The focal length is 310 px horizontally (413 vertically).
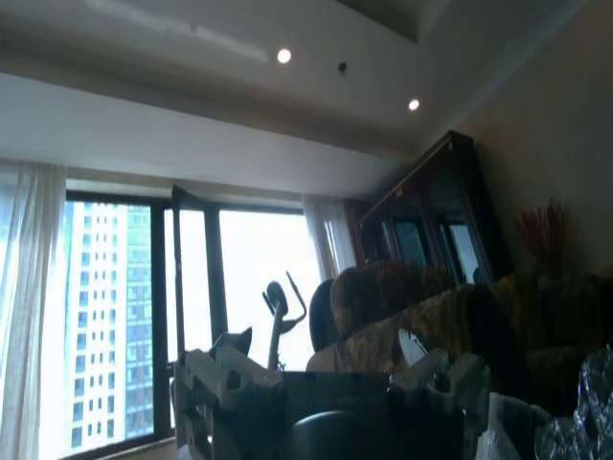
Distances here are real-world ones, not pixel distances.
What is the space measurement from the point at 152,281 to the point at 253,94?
1.712m

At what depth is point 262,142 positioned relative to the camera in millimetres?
3098

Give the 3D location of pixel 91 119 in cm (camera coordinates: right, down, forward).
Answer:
(-176.5, -69.4, 249.4)

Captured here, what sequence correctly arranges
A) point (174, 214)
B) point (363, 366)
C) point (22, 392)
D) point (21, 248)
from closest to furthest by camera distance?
point (363, 366) < point (22, 392) < point (21, 248) < point (174, 214)

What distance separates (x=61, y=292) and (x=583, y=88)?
4.449 m

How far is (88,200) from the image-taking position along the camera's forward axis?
10.085ft

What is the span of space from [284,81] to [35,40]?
181.3 cm

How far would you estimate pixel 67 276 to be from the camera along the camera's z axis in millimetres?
2778

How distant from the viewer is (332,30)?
2507 millimetres

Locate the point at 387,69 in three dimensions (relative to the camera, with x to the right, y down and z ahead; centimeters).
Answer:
(72.6, -116.4, 293.0)

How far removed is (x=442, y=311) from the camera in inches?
37.65

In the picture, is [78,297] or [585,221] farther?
[78,297]

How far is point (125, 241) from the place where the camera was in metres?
3.115

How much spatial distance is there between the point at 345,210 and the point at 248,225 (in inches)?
54.32

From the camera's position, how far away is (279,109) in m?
3.079

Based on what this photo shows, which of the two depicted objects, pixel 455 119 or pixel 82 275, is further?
pixel 455 119

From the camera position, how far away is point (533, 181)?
2.751 meters
